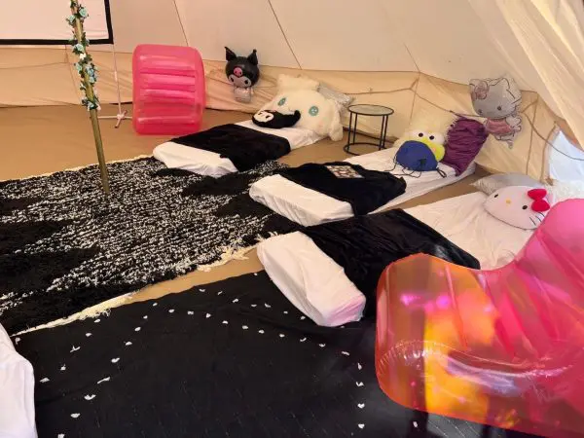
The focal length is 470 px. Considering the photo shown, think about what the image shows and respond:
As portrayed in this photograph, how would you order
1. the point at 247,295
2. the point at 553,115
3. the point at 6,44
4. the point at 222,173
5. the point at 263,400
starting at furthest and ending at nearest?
the point at 6,44 → the point at 222,173 → the point at 553,115 → the point at 247,295 → the point at 263,400

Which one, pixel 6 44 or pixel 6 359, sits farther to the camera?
pixel 6 44

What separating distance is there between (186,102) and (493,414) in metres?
3.61

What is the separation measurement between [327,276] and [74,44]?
6.41 feet

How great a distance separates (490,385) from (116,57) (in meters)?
4.61

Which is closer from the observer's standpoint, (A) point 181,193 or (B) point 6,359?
(B) point 6,359

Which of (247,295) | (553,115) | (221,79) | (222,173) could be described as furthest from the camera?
(221,79)

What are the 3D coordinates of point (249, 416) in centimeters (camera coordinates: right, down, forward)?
(-14, 65, 155)

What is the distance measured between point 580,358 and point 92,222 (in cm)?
238

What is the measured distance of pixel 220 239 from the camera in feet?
8.42

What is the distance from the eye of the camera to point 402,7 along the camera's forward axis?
11.1 feet

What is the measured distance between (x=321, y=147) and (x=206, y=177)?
1186mm

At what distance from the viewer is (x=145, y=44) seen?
172 inches

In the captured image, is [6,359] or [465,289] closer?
[6,359]

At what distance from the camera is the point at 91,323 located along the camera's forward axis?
1.94 meters

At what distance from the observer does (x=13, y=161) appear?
345cm

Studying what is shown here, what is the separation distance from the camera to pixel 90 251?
2.40m

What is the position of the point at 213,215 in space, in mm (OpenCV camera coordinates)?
(-465, -20, 2809)

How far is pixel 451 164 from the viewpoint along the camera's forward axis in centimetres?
345

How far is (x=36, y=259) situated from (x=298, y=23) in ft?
9.41

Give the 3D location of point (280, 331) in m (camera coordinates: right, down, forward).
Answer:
(-0.05, 0.46, 1.93)

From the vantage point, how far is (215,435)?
1482mm

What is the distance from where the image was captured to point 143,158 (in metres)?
3.58
